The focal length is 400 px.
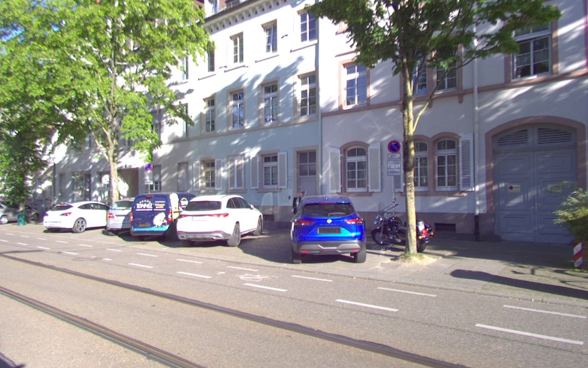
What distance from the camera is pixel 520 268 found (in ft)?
29.6

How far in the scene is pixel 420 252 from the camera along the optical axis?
401 inches

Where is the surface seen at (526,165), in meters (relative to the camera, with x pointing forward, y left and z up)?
(12.69, -7.14, 0.56)

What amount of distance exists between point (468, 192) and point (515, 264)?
4.03 meters

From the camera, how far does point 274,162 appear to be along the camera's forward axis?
18.8 m

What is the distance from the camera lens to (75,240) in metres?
17.7

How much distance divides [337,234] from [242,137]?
1163 centimetres

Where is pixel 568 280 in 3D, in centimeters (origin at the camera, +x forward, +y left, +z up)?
(810, -537, -184)

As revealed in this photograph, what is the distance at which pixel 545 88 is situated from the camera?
12.3 metres

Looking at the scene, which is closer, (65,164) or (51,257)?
(51,257)

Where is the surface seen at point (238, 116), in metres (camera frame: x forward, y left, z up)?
(20.28, 2.84, 3.33)

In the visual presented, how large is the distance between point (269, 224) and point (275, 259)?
7.55m

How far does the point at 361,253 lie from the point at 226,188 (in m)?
12.4

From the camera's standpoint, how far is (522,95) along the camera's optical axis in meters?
12.6

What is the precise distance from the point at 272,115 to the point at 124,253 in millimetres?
9118

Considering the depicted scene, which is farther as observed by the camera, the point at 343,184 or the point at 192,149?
the point at 192,149

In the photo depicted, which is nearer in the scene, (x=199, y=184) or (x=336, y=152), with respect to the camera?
(x=336, y=152)

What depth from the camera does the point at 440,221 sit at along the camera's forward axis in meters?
13.9

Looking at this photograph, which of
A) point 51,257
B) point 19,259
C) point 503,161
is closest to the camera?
point 19,259

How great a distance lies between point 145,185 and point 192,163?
2.80 m

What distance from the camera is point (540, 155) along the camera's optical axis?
1250 cm

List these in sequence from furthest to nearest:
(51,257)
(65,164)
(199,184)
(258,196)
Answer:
(65,164)
(199,184)
(258,196)
(51,257)

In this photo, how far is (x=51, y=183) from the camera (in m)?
33.9
